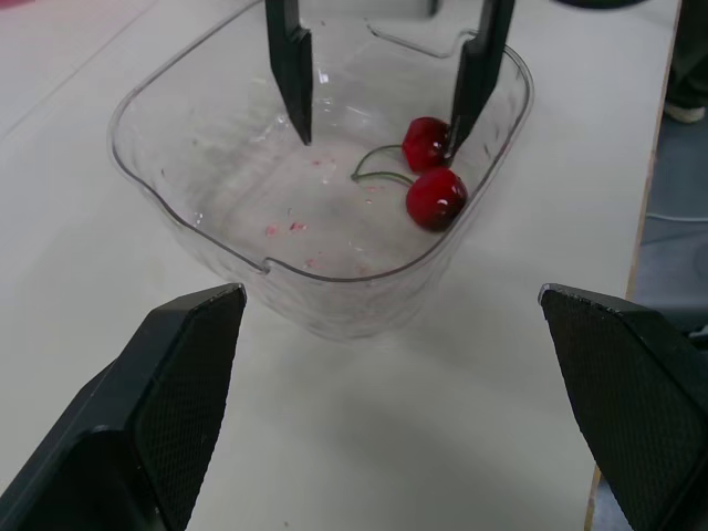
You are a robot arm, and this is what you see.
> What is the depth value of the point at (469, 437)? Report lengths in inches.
7.2 inches
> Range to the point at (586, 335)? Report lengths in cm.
8.3 centimeters
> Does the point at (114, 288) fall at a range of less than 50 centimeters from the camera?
Yes
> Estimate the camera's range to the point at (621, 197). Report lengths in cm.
24.9 centimeters
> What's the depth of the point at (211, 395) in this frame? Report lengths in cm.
7.8 centimeters
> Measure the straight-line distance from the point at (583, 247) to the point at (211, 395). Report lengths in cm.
21.6 centimeters
